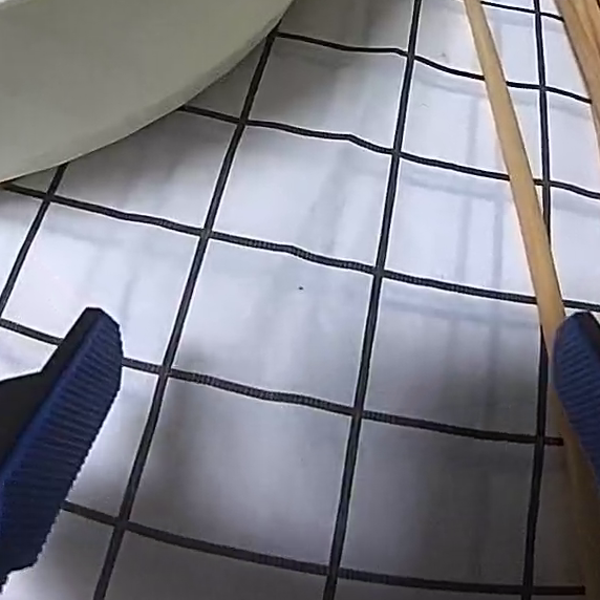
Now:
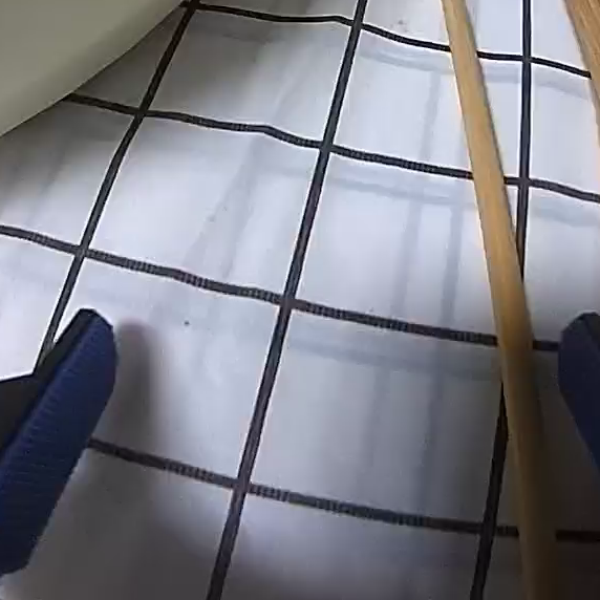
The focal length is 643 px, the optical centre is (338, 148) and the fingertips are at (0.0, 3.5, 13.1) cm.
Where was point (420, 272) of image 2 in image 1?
[475, 249]
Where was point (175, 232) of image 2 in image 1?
[284, 218]
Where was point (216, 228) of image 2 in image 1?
[317, 215]
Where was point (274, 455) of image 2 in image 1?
[378, 387]
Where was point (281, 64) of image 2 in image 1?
[355, 86]
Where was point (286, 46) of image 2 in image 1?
[357, 71]
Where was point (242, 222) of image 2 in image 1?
[338, 211]
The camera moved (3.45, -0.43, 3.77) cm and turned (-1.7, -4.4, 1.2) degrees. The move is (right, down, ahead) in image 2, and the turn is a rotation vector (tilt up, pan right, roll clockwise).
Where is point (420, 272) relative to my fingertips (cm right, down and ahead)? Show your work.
In image 1: (475, 249)
Lens distortion: small
With the camera's turn undone = (475, 249) rotated by (1.7, 4.4, -1.2) degrees = (529, 228)
Parallax in x = 529 − 420 = 109 px
Pixels from centre = 529 − 338 = 191 px
Depth = (focal length × move right − pixels from centre × move ahead) / parallax = (643 × 3.45 − 191 × 3.77) / 109 = (2218.35 − 720.07) / 109 = 1498.28 / 109 = 13.7 cm
Right of the camera = (x − centre x) × depth / focal length = (420 − 338) × 13.7 / 643 = 1.7 cm
Down from the camera = (y − centre y) × depth / focal length = (272 − 148) × 13.7 / 643 = 2.6 cm
Offset = (right, down, depth) − fingertips = (1.7, 2.6, 13.7) − (0.0, 3.5, 13.1) = (1.7, -0.9, 0.6) cm
Between the fingers? maybe
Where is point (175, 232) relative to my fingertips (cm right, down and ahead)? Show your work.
In image 1: (284, 218)
Lens distortion: small
With the camera's turn undone = (284, 218) rotated by (1.7, 4.4, -1.2) degrees = (335, 199)
Parallax in x = 335 − 175 = 160 px
Pixels from centre = 335 − 338 = -3 px
Depth = (focal length × move right − pixels from centre × move ahead) / parallax = (643 × 3.45 − (-3) × 3.77) / 160 = (2218.35 − (-11.31)) / 160 = 2229.66 / 160 = 13.9 cm
Right of the camera = (x − centre x) × depth / focal length = (175 − 338) × 13.9 / 643 = -3.5 cm
Down from the camera = (y − centre y) × depth / focal length = (232 − 148) × 13.9 / 643 = 1.8 cm
Offset = (right, down, depth) − fingertips = (-3.5, 1.8, 13.9) − (0.0, 3.5, 13.1) = (-3.5, -1.7, 0.8) cm
Between the fingers? maybe
